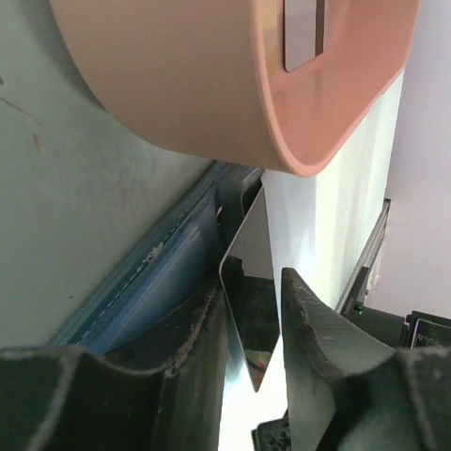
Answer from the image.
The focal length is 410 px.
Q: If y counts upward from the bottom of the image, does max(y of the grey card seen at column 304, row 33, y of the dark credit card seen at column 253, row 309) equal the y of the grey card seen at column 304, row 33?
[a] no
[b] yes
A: [b] yes
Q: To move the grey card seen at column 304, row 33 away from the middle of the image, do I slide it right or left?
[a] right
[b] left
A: [a] right
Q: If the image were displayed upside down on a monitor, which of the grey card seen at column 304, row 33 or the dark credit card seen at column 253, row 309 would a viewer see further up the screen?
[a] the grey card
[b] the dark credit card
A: [b] the dark credit card
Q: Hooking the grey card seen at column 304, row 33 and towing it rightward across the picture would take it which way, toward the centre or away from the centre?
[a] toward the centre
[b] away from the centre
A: [b] away from the centre
